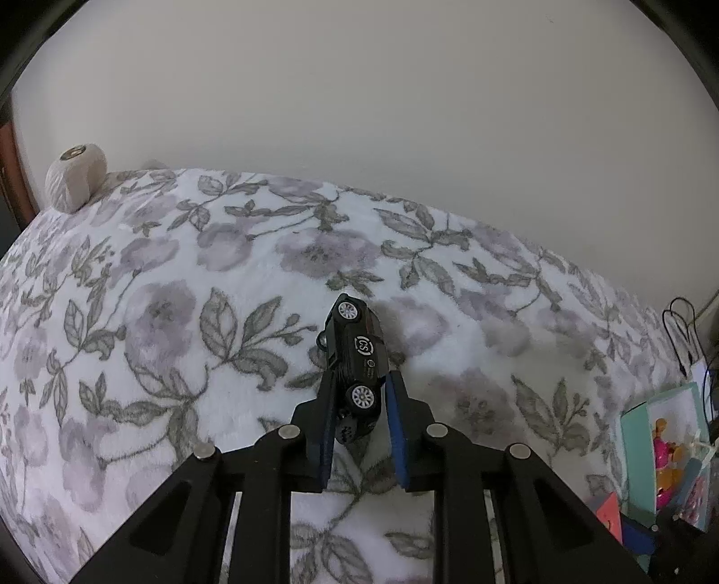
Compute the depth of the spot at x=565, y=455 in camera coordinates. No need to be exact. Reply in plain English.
5 inches or so.
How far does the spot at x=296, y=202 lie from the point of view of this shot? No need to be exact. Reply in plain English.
9 inches or so.
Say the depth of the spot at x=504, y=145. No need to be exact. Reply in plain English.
9 inches from the camera.
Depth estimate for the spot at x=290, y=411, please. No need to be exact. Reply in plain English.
Depth: 5 inches.
